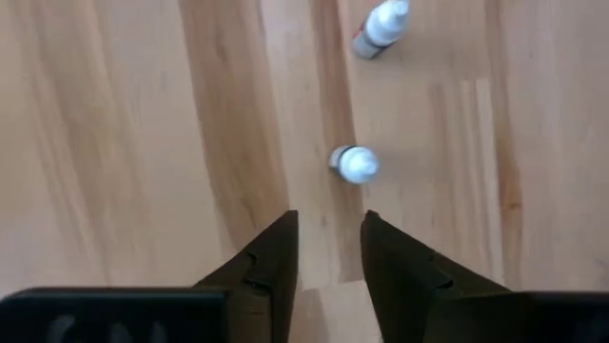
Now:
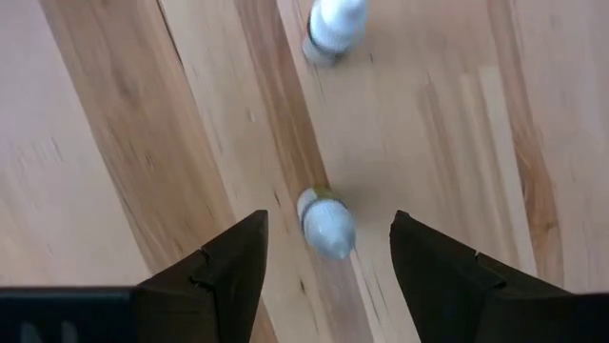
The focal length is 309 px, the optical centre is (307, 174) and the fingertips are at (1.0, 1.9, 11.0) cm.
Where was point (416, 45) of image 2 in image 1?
[433, 54]
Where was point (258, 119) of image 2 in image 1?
[313, 90]
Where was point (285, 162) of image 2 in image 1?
[327, 124]
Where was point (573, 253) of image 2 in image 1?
[530, 230]
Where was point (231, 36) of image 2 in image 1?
[304, 28]
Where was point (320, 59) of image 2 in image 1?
[365, 52]
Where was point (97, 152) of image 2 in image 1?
[192, 95]
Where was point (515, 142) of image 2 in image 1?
[495, 138]
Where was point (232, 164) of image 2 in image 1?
[288, 119]
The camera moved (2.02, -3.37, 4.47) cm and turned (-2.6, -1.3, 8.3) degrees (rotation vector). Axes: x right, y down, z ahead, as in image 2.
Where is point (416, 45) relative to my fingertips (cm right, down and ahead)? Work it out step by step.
In image 1: (433, 54)
Lens distortion: small
Corrected for the turn = (433, 54) rotated by (2.6, 1.3, -8.3) degrees = (424, 18)
Disparity in y = 18 - 45 = -27 px
Pixels from centre = 18 - 174 = -156 px
Depth = (focal length × move down - pixels from centre × move ahead) / disparity = (309 × (-3.37) - (-156) × 4.47) / (-27) = (-1041.33 - (-697.32)) / (-27) = -344.01 / (-27) = 12.7 cm
Right of the camera = (x - centre x) × depth / focal length = (416 - 307) × 12.7 / 309 = 4.5 cm
Down from the camera = (y - centre y) × depth / focal length = (45 - 174) × 12.7 / 309 = -5.3 cm
Offset = (right, down, depth) - fingertips = (4.5, -5.3, 12.7) - (1.0, 1.9, 11.0) = (3.5, -7.2, 1.7) cm
Between the fingers? no
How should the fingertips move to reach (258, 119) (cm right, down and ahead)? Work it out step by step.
In image 1: (313, 90)
Lens distortion: small
Corrected for the turn = (313, 90) rotated by (2.6, 1.3, -8.3) degrees = (307, 74)
Disparity in x = 307 - 258 = 49 px
Pixels from centre = 307 - 307 = 0 px
Depth = (focal length × move right - pixels from centre × move ahead) / disparity = (309 × 2.02 - 0 × 4.47) / 49 = (624.18 - 0) / 49 = 624.18 / 49 = 12.7 cm
Right of the camera = (x - centre x) × depth / focal length = (258 - 307) × 12.7 / 309 = -2.0 cm
Down from the camera = (y - centre y) × depth / focal length = (119 - 174) × 12.7 / 309 = -2.3 cm
Offset = (right, down, depth) - fingertips = (-2.0, -2.3, 12.7) - (1.0, 1.9, 11.0) = (-3.0, -4.2, 1.7) cm
Between the fingers? no
